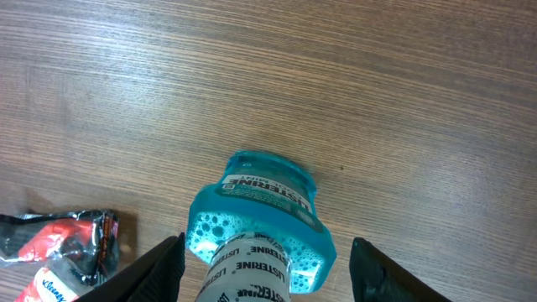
### Tell me whether the jaws would still fall short of the mouthwash bottle at <258, 235> once pushed 4 cm along their axis. Yes or no?
No

### Measure the sideways offset of the mouthwash bottle at <258, 235> from the jaws. Measure in centimeters.
Left by 0.3 cm

